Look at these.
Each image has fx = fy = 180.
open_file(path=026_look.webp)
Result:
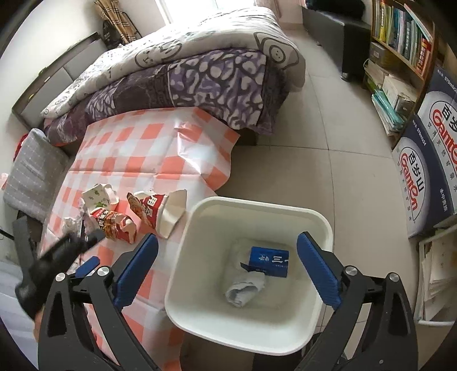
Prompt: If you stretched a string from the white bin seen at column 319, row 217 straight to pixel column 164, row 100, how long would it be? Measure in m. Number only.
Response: 0.521

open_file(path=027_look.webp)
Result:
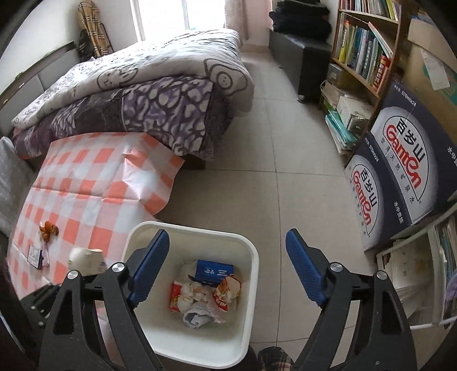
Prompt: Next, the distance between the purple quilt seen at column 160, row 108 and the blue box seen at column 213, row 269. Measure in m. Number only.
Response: 0.470

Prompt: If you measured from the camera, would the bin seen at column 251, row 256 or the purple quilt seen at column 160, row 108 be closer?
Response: bin

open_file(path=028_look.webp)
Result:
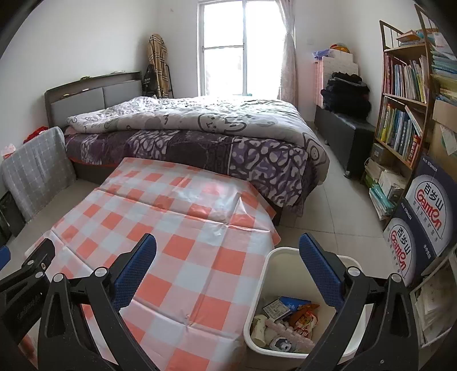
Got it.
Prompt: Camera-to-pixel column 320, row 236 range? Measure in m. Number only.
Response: 0.696

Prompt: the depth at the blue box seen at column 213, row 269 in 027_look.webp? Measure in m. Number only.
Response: 0.451

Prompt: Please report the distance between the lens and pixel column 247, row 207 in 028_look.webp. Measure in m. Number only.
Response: 0.479

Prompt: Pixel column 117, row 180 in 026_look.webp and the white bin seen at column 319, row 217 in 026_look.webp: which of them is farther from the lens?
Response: pixel column 117, row 180 in 026_look.webp

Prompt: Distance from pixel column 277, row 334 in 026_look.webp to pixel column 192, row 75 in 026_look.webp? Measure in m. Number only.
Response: 0.619

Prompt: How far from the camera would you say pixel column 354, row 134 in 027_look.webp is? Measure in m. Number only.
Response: 0.575

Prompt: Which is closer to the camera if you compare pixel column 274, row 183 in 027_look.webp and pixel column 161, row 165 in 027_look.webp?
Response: pixel column 161, row 165 in 027_look.webp

